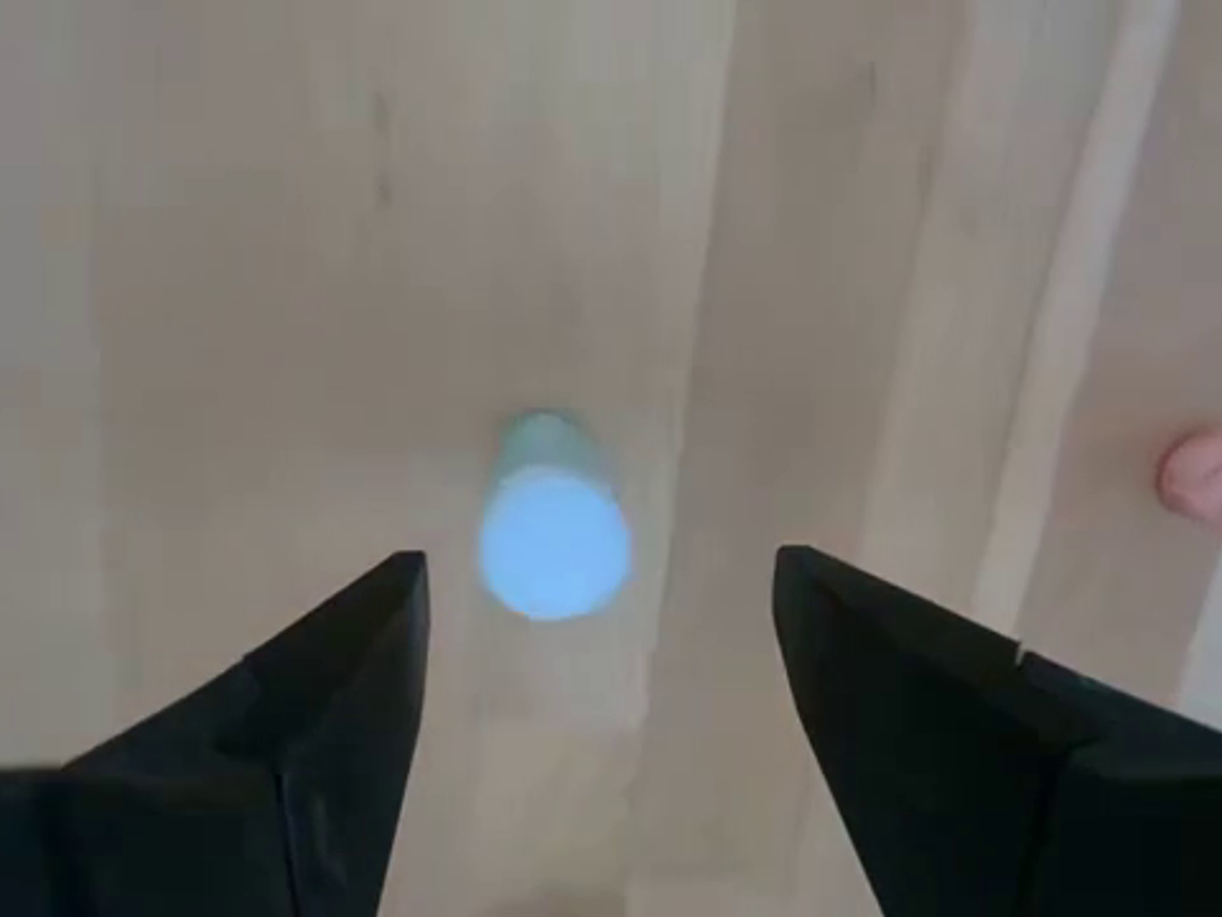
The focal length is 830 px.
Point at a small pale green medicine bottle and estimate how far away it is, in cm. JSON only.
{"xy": [551, 541], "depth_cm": 14.1}
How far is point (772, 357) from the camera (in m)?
0.20
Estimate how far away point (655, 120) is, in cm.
18.3
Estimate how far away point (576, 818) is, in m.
0.23
